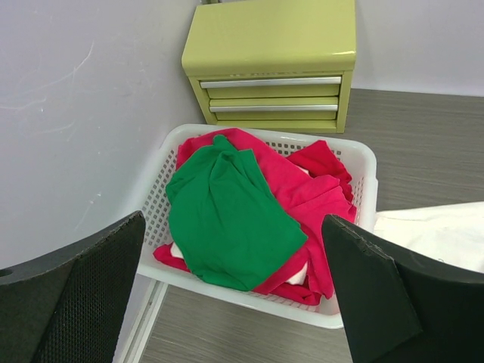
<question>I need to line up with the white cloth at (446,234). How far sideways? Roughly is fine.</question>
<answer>31 cm right</answer>
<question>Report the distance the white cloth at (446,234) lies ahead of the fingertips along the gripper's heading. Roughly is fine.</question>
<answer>14 cm</answer>
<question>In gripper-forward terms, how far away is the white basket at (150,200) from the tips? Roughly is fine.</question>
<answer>21 cm</answer>
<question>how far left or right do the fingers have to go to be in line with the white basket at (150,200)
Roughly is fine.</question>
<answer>14 cm left</answer>
